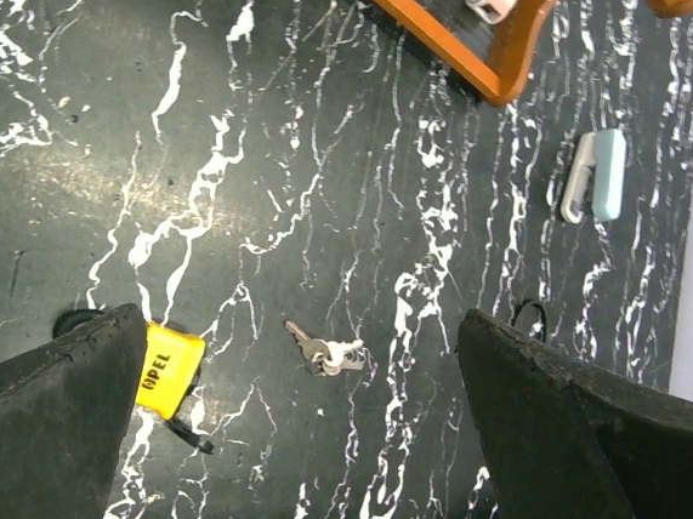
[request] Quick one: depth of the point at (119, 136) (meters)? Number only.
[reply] 0.294
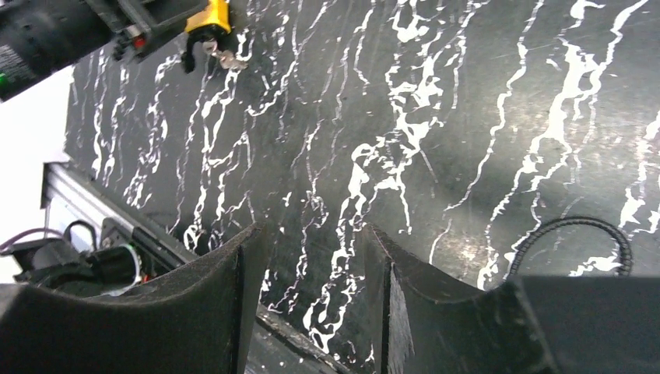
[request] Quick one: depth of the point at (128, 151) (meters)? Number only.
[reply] 0.507
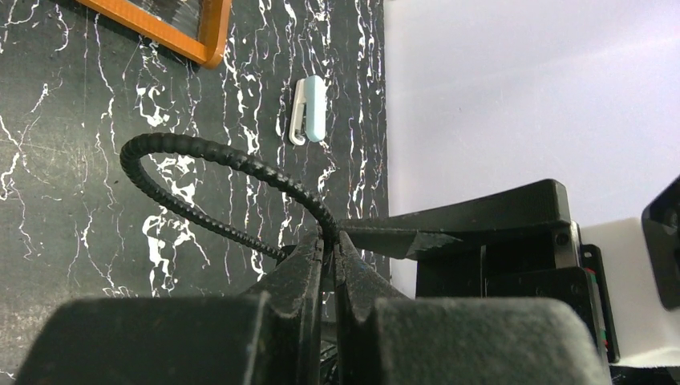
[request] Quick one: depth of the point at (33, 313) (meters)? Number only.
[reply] 0.272
